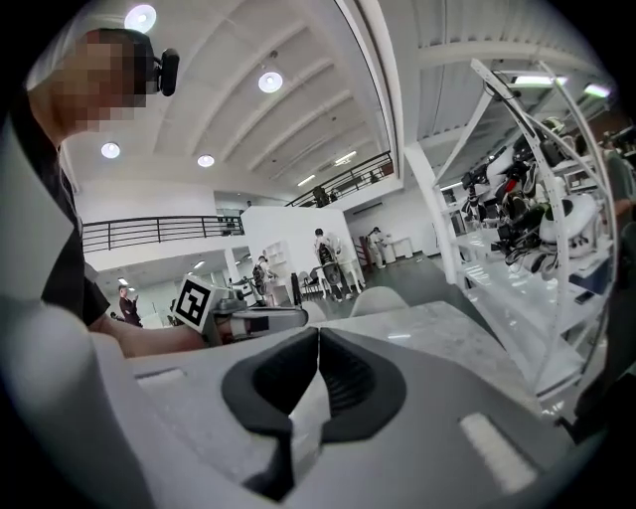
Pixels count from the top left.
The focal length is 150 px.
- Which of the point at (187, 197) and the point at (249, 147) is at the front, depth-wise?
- The point at (187, 197).
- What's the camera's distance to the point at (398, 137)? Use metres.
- 2.02 m.
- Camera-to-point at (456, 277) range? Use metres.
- 1.95 m.
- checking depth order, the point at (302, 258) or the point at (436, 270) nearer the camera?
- The point at (436, 270).
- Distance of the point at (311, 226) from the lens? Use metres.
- 4.38 m.
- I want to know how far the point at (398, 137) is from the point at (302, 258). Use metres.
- 3.89 m.
